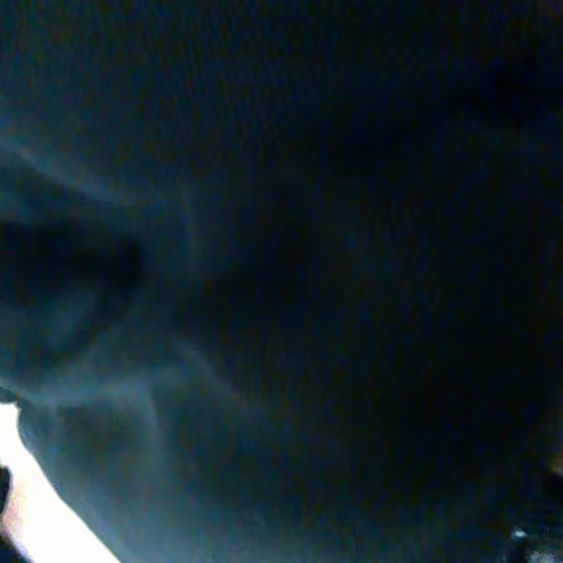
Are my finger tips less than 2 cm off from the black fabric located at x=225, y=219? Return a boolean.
False
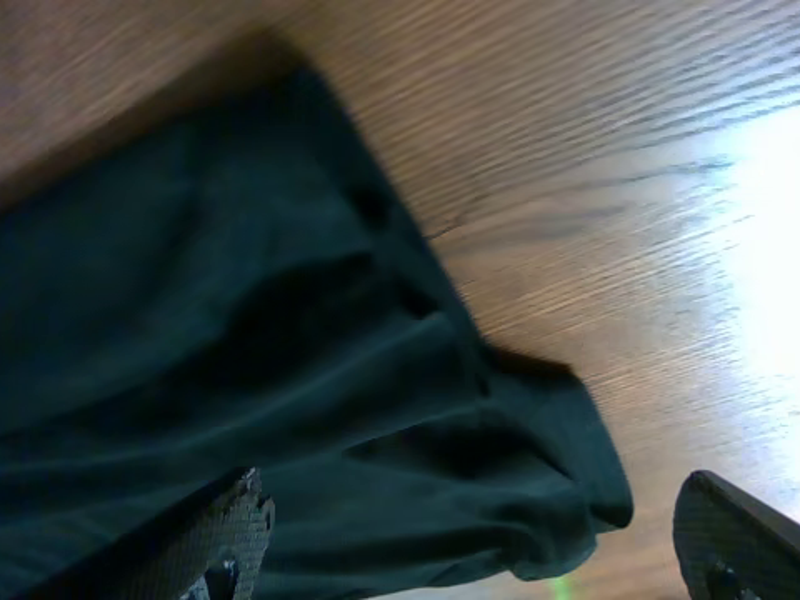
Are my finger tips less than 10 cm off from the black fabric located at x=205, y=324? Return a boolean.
False
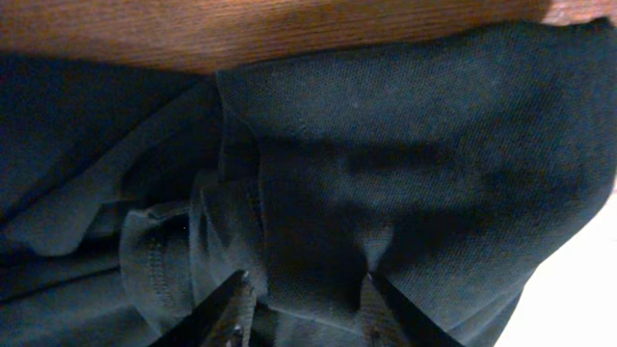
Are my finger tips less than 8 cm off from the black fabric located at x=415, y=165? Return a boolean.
True
